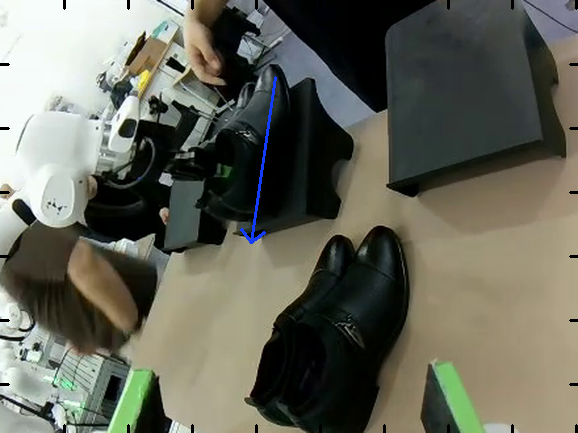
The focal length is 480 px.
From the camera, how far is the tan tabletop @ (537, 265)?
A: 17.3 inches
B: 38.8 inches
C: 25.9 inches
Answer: A
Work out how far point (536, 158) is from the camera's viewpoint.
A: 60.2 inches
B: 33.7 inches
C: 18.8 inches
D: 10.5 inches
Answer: C
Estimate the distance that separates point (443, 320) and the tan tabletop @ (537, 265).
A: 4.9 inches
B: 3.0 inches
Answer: A
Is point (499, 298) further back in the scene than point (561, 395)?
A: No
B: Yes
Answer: B
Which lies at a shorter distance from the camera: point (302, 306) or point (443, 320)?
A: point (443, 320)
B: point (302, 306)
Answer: A
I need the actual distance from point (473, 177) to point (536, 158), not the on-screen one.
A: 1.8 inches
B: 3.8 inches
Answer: B
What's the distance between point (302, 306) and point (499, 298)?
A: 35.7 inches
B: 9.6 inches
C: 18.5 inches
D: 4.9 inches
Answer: B
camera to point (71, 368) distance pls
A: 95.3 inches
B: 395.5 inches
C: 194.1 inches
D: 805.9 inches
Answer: A
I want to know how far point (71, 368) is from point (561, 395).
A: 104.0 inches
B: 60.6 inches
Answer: A
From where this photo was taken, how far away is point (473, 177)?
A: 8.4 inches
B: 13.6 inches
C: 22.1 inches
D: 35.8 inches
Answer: C
